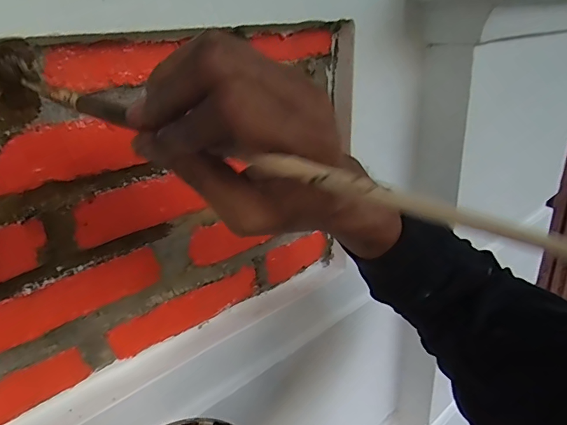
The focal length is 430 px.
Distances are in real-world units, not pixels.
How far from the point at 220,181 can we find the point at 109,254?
181 millimetres

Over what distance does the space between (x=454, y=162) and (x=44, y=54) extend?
1.366ft

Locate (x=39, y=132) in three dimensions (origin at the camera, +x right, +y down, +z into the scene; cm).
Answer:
(-15.8, -5.2, 28.6)

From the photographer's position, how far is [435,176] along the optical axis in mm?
533

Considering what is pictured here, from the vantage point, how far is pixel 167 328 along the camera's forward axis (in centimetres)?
40.7

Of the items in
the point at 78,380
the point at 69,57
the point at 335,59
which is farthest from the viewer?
the point at 335,59

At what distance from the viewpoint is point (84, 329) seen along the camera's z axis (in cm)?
35.8

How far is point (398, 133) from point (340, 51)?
15.8cm

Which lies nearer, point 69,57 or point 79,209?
point 69,57

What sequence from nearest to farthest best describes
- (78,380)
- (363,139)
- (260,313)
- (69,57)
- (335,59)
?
(69,57)
(78,380)
(335,59)
(260,313)
(363,139)

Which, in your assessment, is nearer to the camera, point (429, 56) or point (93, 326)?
point (93, 326)

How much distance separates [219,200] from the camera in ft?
0.720

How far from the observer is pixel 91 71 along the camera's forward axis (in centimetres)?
29.1

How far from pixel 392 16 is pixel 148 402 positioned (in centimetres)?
46.9

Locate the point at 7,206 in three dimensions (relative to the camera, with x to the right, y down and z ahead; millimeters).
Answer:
(-183, -4, 293)

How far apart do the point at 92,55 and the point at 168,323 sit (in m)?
0.239

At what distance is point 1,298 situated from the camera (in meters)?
0.307

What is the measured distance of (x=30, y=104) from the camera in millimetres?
278

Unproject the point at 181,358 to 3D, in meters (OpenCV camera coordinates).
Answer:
(-0.098, 0.141, 0.423)

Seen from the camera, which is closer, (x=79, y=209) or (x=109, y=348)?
(x=79, y=209)

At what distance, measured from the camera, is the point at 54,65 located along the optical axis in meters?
0.275

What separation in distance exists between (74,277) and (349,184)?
0.258 metres

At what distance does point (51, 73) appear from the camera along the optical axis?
0.904ft
